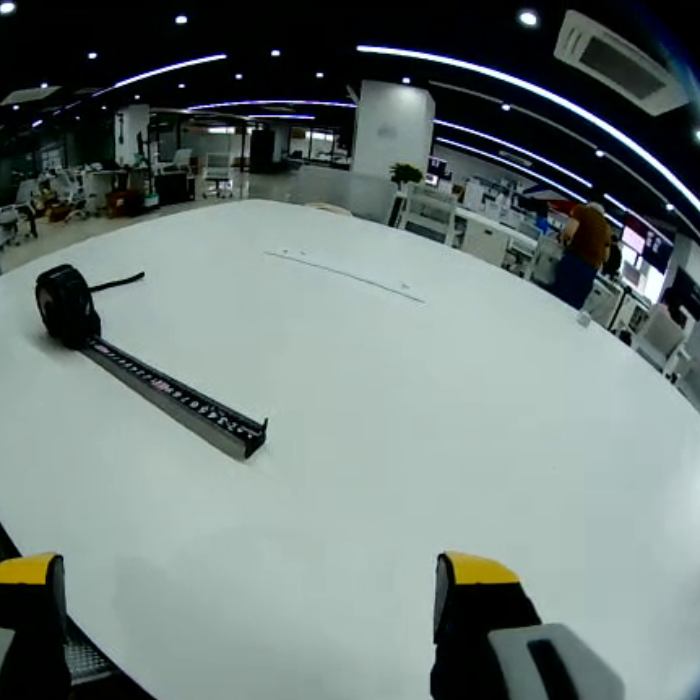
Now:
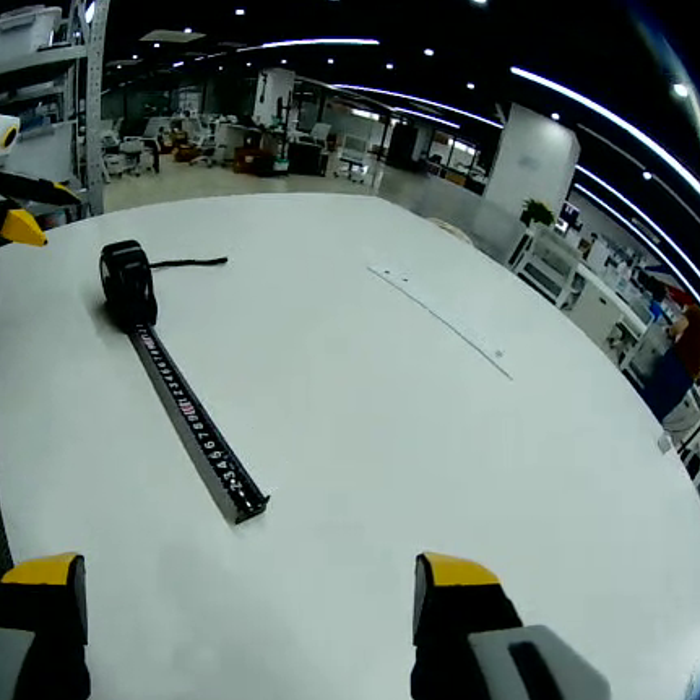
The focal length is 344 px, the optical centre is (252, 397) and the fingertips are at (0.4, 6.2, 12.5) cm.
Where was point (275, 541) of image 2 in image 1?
[282, 467]
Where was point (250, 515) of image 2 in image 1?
[255, 446]
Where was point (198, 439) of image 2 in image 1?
[182, 403]
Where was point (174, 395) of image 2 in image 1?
[144, 380]
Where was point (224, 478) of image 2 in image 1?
[220, 424]
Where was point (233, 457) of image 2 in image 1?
[219, 406]
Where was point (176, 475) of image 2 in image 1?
[169, 440]
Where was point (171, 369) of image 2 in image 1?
[132, 362]
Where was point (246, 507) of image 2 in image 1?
[248, 439]
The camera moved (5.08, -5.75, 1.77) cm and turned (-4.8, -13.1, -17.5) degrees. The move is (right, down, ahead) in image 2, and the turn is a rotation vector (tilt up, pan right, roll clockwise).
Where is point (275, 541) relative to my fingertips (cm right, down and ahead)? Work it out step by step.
Match in image 1: (282, 467)
Lens distortion: too large to triangulate
Estimated depth ≈ 22.2 cm
Right of the camera ≈ 1.6 cm
Down from the camera ≈ 9.9 cm
From the fingertips = (right, down, depth) - fingertips = (1.6, 9.9, 22.2) - (0.4, 6.2, 12.5) = (1.2, 3.7, 9.7) cm
Would closing now pinch that exact spot? no
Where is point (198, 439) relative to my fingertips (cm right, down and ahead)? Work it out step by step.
Match in image 1: (182, 403)
Lens distortion: small
Without the rotation = (182, 403) rotated by (4.8, 13.1, 17.5) degrees = (266, 365)
Shift in y = 365 - 439 = -74 px
Pixels from centre = 365 - 397 = -32 px
Depth = (focal length × move down - pixels from centre × move ahead) / shift = (344 × (-5.75) - (-32) × 1.77) / (-74) = (-1978 - (-56.64)) / (-74) = -1921.36 / (-74) = 26.0 cm
Right of the camera = (x - centre x) × depth / focal length = (198 - 252) × 26.0 / 344 = -4.1 cm
Down from the camera = (y - centre y) × depth / focal length = (439 - 397) × 26.0 / 344 = 3.2 cm
From the fingertips = (right, down, depth) - fingertips = (-4.1, 3.2, 26.0) - (0.4, 6.2, 12.5) = (-4.5, -3.0, 13.5) cm
Would closing now pinch that exact spot? no
